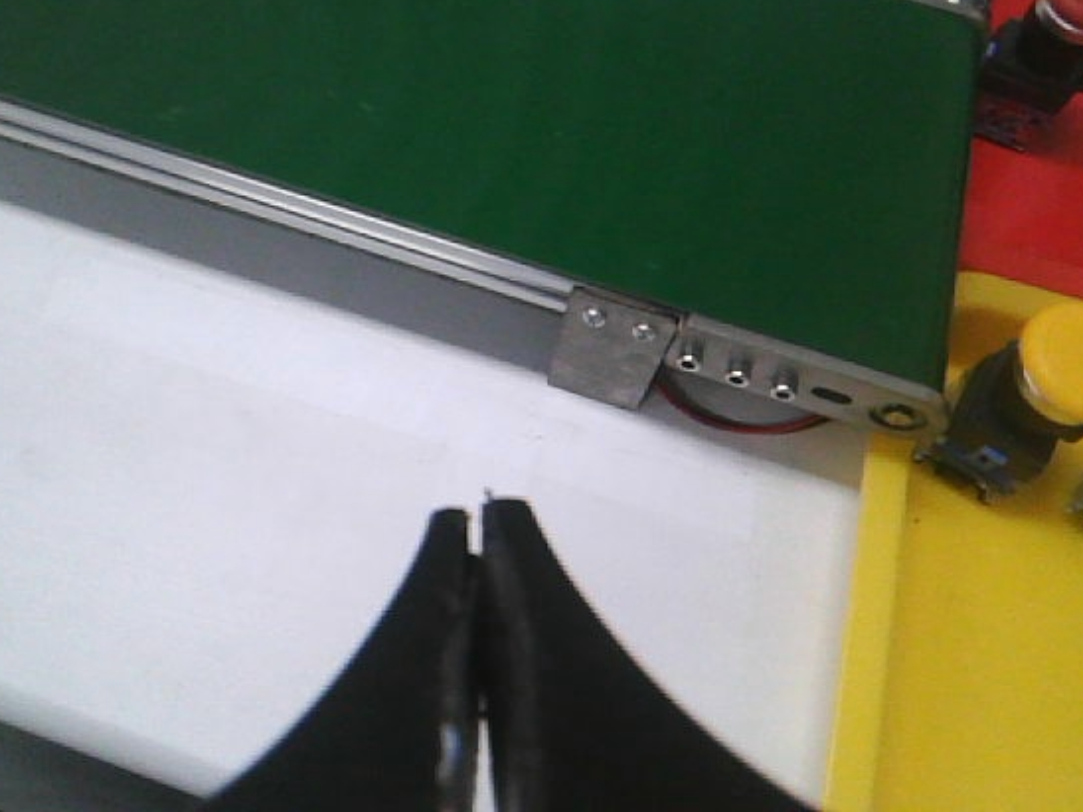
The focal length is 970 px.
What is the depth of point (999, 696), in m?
0.307
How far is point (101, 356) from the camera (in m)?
0.346
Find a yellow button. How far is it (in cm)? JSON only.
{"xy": [1064, 342], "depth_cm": 27.8}
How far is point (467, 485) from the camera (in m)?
0.332
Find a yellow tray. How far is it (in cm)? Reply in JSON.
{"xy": [977, 649], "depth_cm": 31.3}
